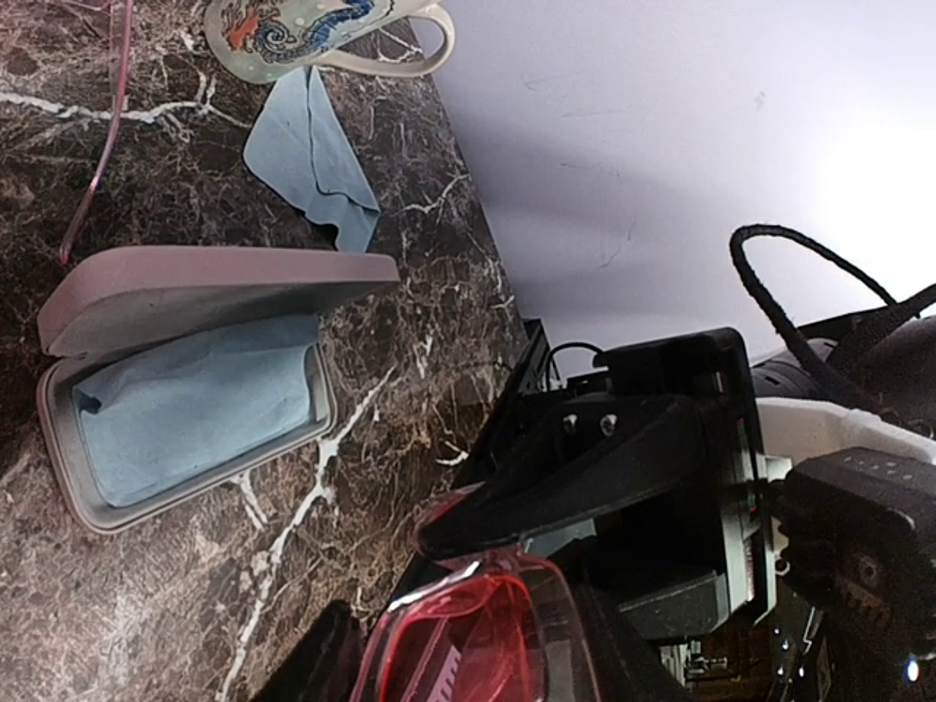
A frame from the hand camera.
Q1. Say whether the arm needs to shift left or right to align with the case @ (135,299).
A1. left

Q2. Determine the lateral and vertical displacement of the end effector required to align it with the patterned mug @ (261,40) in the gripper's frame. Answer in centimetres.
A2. 11.9 left and 15.8 up

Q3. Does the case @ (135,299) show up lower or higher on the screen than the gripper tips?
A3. higher

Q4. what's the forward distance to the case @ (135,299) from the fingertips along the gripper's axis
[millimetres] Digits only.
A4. 57

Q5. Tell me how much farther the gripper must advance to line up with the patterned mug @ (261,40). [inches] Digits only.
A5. 9.1

